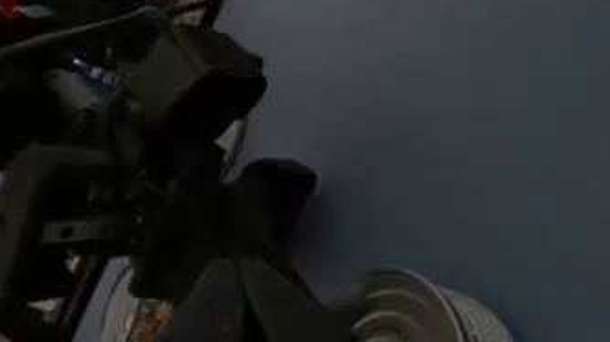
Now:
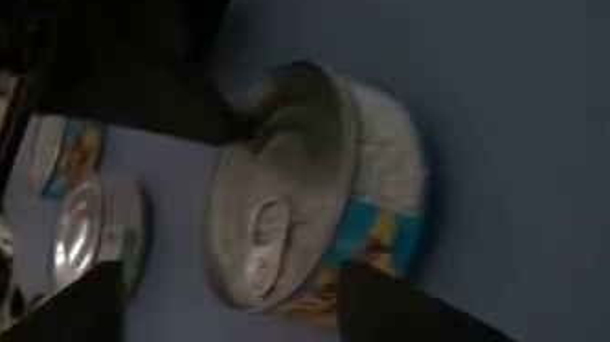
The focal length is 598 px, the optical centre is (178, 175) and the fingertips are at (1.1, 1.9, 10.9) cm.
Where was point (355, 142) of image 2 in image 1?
out of view
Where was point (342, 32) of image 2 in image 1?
[425, 233]
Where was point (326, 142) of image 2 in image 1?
out of view
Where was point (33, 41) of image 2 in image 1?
[138, 231]
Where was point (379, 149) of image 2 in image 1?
out of view
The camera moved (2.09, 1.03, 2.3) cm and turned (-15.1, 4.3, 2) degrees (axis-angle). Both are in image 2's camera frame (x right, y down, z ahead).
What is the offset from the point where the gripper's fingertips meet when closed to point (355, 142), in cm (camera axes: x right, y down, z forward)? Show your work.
In image 1: out of view, so can't triangulate
Depth by eye: about 17.8 cm
Right of the camera = (x - centre x) * depth / focal length = (355 - 178) * 17.8 / 598 = 5.3 cm
Down from the camera = (y - centre y) * depth / focal length = (142 - 175) * 17.8 / 598 = -1.0 cm
Offset = (right, down, depth) - fingertips = (5.3, -1.0, 17.8) - (1.1, 1.9, 10.9) = (4.2, -2.9, 6.9) cm
Would the fingertips close on that exact spot? no
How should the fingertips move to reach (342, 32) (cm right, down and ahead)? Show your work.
In image 1: (425, 233)
Lens distortion: small
Corrected for the turn = (425, 233) rotated by (15.1, -4.3, -2) degrees = (375, 67)
Shift in y = 67 - 32 = 35 px
Pixels from centre = 67 - 175 = -108 px
Depth = (focal length * move down - pixels from centre * move ahead) / shift = (598 * 1.03 - (-108) * 2.3) / 35 = (615.94 - (-248.4)) / 35 = 864.34 / 35 = 24.7 cm
Right of the camera = (x - centre x) * depth / focal length = (342 - 178) * 24.7 / 598 = 6.8 cm
Down from the camera = (y - centre y) * depth / focal length = (32 - 175) * 24.7 / 598 = -5.9 cm
Offset = (right, down, depth) - fingertips = (6.8, -5.9, 24.7) - (1.1, 1.9, 10.9) = (5.7, -7.8, 13.8) cm
Would the fingertips close on that exact spot? no
